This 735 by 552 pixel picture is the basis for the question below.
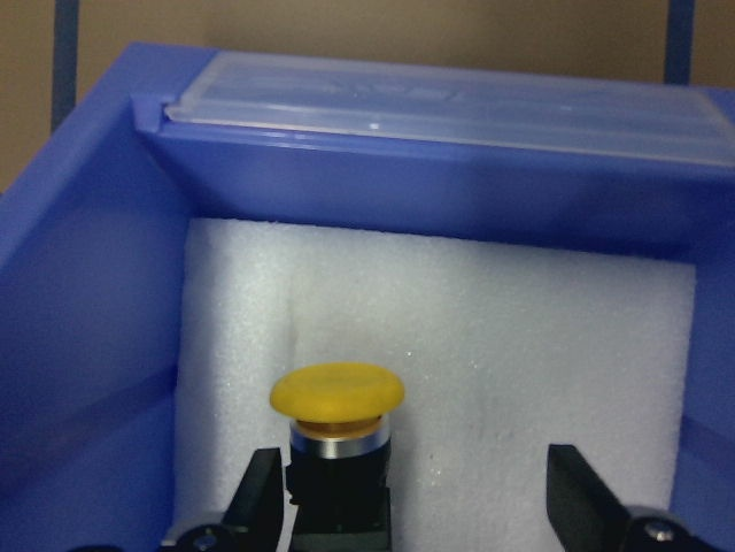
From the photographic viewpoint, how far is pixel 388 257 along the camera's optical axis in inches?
7.10

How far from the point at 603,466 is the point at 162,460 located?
0.485 ft

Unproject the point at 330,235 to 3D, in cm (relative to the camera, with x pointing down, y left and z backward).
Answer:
(-1.5, 1.4, -18.1)

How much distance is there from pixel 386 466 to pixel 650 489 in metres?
0.095

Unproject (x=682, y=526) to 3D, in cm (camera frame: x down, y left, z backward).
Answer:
(5.0, -6.3, -10.8)

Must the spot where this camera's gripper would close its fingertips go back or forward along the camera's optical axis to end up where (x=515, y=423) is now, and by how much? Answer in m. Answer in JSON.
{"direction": "forward", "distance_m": 0.019}

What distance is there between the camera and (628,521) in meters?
0.111

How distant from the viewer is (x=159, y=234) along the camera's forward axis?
16.4cm

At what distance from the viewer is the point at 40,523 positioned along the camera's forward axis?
120mm

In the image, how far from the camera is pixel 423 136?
14.5 cm

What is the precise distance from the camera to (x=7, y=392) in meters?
0.106

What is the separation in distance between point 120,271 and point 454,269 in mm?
102

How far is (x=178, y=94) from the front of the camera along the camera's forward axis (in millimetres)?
146

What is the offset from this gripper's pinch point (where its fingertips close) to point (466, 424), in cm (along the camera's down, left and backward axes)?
(-0.8, -2.0, -2.0)

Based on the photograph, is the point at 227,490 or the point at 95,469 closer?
the point at 95,469

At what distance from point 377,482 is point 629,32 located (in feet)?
0.619

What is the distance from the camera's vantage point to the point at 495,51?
0.206 meters

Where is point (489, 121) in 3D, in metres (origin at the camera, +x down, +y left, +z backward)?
(-0.043, -0.032, -0.145)

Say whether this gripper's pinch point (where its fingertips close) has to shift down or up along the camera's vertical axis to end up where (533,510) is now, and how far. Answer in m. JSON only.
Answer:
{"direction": "down", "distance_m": 0.021}

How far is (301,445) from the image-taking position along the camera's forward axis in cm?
14.7

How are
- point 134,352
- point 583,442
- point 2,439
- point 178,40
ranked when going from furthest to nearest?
point 178,40, point 583,442, point 134,352, point 2,439

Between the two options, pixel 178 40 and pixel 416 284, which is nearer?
pixel 416 284

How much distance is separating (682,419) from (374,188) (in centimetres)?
12.8

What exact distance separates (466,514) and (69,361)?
13.2cm

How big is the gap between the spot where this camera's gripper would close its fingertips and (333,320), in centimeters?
5.4

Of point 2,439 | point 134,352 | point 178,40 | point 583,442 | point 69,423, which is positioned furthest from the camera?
point 178,40

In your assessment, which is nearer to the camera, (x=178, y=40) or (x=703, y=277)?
(x=703, y=277)
